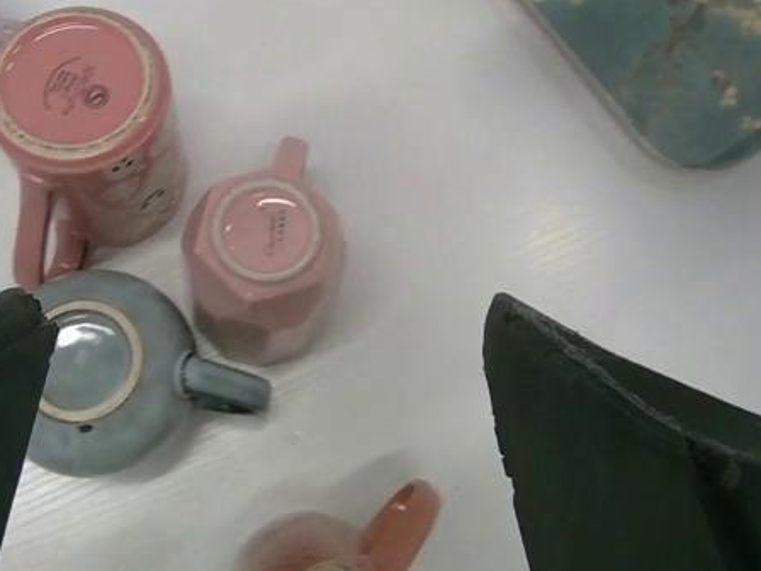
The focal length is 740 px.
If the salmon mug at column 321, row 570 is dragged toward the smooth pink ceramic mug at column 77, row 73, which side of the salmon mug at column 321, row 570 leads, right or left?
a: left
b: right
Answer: a
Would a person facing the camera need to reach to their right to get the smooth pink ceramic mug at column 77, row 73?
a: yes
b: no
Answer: a
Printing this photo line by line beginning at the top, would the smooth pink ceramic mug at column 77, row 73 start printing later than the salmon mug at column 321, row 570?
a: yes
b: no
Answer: b
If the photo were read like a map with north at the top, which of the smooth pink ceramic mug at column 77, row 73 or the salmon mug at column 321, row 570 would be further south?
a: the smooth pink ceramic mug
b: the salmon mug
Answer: b
